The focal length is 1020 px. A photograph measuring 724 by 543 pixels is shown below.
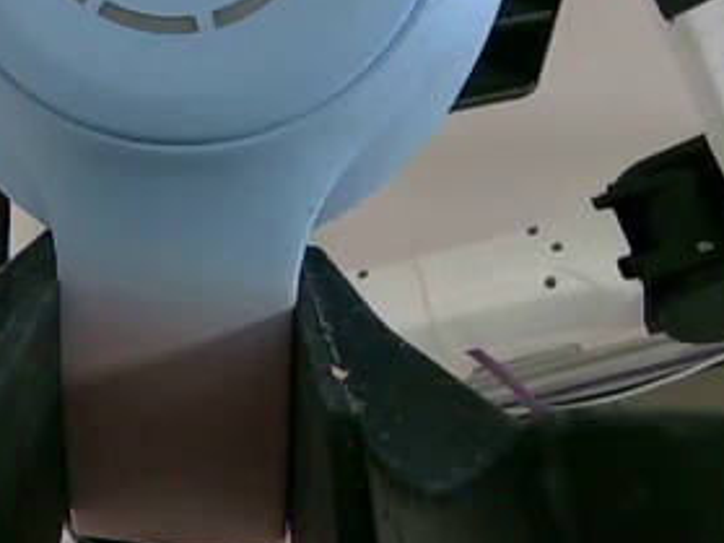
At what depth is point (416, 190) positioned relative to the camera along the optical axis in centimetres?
89.9

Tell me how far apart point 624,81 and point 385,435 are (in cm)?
81.6

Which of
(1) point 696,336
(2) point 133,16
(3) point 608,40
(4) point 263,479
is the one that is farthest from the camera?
(3) point 608,40

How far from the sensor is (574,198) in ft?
2.965

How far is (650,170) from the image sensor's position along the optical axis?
588 mm

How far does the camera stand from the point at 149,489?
0.418 feet

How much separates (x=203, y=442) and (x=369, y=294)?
0.476 metres

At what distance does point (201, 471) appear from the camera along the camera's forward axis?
0.127 metres

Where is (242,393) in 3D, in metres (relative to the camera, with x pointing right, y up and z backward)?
(-0.014, -0.014, -0.123)

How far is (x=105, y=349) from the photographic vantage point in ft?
0.395

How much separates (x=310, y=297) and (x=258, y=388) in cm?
1.3

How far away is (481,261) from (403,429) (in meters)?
0.518

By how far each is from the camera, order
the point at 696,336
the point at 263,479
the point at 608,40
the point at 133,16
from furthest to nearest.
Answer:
the point at 608,40 → the point at 696,336 → the point at 263,479 → the point at 133,16

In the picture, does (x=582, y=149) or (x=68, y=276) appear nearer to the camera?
(x=68, y=276)

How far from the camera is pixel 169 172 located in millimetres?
113

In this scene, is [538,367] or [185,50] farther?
[538,367]

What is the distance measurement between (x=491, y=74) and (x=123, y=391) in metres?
0.196

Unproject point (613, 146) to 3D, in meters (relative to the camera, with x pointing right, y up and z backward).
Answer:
(0.208, 0.106, -0.879)

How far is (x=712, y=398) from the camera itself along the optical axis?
2.869ft

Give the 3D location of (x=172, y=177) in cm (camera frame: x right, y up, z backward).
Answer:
(-2.1, 1.0, -11.3)

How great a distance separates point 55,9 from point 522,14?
20.2 cm

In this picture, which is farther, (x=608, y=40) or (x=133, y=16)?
(x=608, y=40)

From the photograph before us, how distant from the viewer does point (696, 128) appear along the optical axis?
87.1 cm
